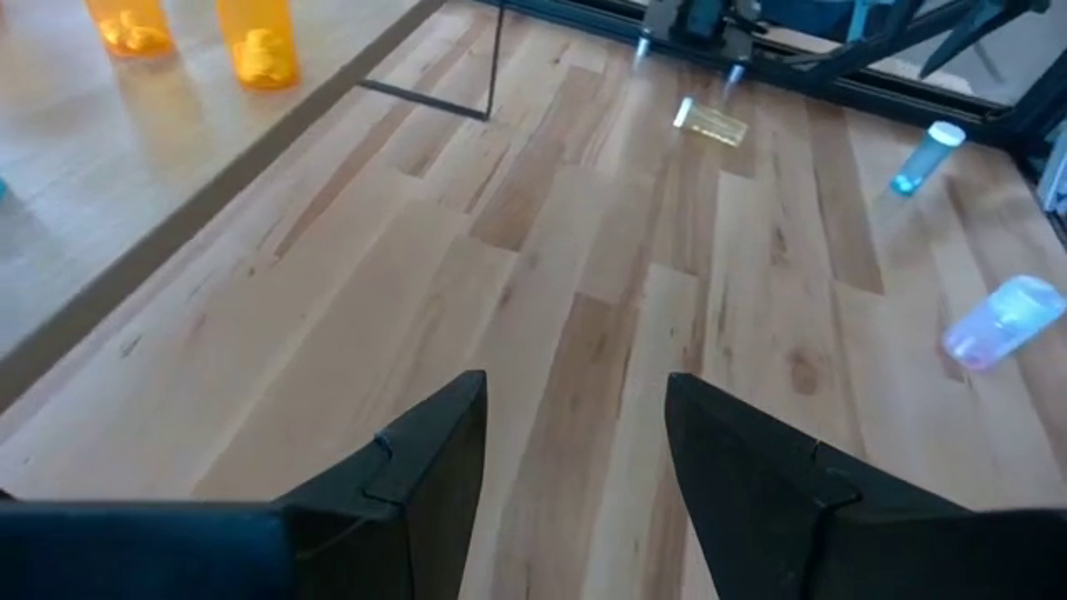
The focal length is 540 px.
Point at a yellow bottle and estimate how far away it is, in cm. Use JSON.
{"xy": [250, 40], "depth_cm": 18.7}
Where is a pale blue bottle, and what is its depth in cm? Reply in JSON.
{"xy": [942, 139], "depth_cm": 45.9}
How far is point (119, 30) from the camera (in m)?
0.194
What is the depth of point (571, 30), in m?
0.621
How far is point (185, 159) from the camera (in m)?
0.167
